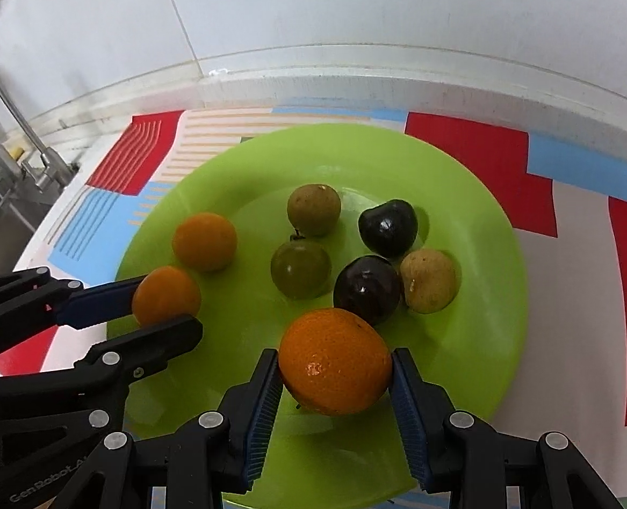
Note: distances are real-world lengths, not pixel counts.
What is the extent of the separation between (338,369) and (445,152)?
160mm

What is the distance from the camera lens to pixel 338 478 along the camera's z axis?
103 millimetres

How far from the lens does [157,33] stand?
233 millimetres

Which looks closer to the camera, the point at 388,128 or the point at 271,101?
the point at 388,128

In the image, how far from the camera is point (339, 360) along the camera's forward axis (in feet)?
0.331

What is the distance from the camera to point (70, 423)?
0.234 ft

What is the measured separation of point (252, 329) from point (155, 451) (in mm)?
94

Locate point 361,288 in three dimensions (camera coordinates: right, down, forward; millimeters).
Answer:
(19, 14, 130)

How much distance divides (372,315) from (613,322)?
13.7cm

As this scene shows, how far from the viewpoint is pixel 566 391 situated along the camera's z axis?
0.111 metres

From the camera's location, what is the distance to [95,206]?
0.254 meters

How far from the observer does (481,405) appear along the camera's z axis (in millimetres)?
104

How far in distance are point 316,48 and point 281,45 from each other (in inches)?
1.15

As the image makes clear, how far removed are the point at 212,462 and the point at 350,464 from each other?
6.3 cm

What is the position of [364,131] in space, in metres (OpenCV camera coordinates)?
(0.032, -0.080, 0.203)

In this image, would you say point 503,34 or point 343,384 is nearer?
point 343,384

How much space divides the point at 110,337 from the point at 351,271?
135mm

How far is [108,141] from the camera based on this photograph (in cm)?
34.7

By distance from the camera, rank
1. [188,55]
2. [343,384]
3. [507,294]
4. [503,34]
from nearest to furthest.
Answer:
[343,384], [507,294], [503,34], [188,55]

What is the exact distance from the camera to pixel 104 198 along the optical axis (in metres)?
0.258

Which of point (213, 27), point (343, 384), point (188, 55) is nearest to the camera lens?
point (343, 384)

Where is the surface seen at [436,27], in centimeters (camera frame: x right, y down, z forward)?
(7.7, -15.1, 16.9)
